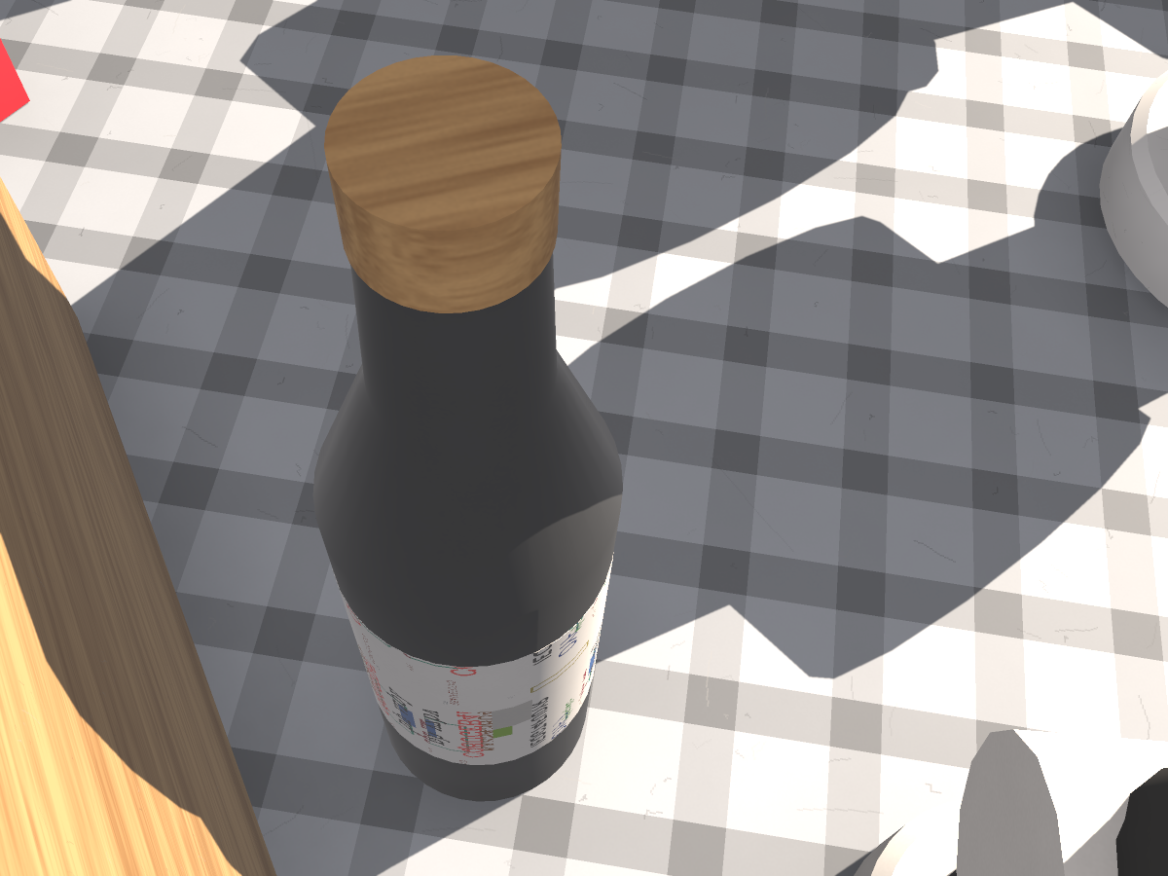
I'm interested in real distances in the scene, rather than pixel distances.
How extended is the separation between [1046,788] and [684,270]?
26.1 cm

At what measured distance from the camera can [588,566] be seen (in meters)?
0.223

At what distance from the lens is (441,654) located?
232mm

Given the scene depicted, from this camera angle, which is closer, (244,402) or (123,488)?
(123,488)

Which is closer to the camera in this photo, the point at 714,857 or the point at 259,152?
the point at 714,857

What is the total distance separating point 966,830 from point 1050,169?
307 millimetres

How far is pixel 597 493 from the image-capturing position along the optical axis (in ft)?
0.718

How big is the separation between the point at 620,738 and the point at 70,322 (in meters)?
0.216

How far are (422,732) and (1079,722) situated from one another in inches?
7.88

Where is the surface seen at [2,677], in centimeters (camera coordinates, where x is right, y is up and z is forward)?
(-6.6, -2.7, 13.6)

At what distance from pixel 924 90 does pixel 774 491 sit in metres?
0.201

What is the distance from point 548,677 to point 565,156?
0.257 m

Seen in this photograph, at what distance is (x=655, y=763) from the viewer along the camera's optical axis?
0.345 meters

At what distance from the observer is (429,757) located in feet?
1.007

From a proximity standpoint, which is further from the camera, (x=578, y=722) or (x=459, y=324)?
(x=578, y=722)

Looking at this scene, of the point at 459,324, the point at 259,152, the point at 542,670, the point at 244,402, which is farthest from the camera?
the point at 259,152

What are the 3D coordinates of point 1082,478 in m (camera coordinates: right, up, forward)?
(0.167, -0.014, 0.399)

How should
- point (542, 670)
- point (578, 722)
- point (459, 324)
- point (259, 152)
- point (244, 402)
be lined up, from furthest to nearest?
point (259, 152) → point (244, 402) → point (578, 722) → point (542, 670) → point (459, 324)

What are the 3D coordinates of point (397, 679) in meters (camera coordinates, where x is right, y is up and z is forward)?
(-0.040, -0.052, 0.258)

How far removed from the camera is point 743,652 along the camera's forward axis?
36.3cm

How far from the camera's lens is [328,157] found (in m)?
0.149

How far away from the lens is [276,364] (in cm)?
40.6

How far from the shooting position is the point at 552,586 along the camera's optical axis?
8.59 inches
